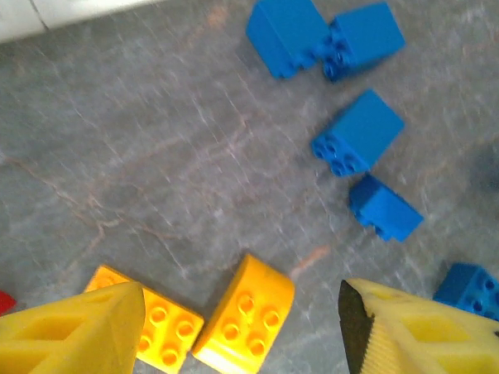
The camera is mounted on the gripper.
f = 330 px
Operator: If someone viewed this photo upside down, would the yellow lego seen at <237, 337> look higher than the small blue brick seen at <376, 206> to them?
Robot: Yes.
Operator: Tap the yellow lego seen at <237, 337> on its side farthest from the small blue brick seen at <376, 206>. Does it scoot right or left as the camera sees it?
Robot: Right.
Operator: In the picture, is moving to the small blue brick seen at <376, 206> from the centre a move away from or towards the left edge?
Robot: Away from.
